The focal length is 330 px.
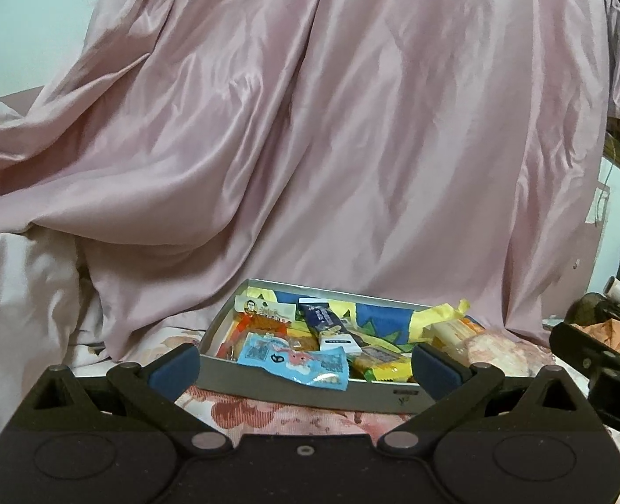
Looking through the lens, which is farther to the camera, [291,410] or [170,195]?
[170,195]

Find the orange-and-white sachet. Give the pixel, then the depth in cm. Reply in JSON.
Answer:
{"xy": [264, 311], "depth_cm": 40.9}

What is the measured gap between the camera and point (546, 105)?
1.830 feet

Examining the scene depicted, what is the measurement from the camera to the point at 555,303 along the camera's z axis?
0.75 metres

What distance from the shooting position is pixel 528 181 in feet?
2.01

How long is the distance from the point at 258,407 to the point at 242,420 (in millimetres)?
19

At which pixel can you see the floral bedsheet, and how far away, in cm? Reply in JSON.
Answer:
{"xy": [284, 417], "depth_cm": 25.4}

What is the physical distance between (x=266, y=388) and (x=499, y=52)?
2.050ft

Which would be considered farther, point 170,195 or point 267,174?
point 267,174

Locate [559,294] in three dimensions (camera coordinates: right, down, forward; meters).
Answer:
(0.727, 0.113, 0.745)

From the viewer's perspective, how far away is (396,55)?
19.82 inches

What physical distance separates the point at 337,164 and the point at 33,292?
454 millimetres

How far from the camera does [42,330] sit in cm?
21.1

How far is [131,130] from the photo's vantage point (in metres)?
0.36

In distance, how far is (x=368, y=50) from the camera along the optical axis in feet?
1.64

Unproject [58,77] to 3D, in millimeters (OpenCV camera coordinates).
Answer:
(-353, -254, 311)

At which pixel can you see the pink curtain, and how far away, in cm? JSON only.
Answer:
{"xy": [324, 140], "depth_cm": 51.3}

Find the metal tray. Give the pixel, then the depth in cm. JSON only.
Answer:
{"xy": [302, 393], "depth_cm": 25.5}

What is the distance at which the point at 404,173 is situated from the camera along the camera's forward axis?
51.4 centimetres

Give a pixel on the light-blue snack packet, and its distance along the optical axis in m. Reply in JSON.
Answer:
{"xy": [298, 362], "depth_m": 0.255}

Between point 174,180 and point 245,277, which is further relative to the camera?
point 245,277

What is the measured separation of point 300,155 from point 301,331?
0.23 meters

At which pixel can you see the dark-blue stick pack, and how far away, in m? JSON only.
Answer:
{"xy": [328, 327], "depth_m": 0.394}
